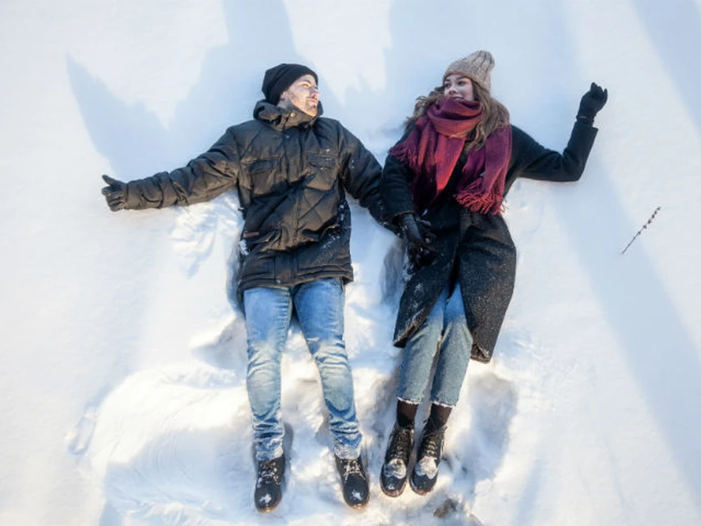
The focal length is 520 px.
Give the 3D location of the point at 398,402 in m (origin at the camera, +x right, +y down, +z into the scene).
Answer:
(0.20, 0.58, 2.17)

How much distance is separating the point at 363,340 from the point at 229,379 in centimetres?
60

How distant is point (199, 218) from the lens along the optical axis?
2409 millimetres

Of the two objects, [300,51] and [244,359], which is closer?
[244,359]

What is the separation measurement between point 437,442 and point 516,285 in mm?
812

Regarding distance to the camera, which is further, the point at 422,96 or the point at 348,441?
the point at 422,96

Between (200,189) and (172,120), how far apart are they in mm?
557

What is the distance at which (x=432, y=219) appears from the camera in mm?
2327

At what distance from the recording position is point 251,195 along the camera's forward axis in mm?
2347

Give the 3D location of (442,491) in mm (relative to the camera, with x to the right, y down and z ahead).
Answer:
(392, 971, 2217)

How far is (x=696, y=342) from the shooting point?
2342mm

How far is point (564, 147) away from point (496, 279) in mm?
927

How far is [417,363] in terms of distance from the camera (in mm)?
2122

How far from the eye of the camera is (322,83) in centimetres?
276

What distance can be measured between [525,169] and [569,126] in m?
0.53

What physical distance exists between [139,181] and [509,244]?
1606 millimetres

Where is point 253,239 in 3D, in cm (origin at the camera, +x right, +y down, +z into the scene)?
(-42, -10, 229)

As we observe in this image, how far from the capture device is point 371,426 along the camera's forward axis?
7.58 ft

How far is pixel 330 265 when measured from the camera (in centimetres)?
222

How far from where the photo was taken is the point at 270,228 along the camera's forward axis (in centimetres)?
223

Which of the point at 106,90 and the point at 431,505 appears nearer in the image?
the point at 431,505
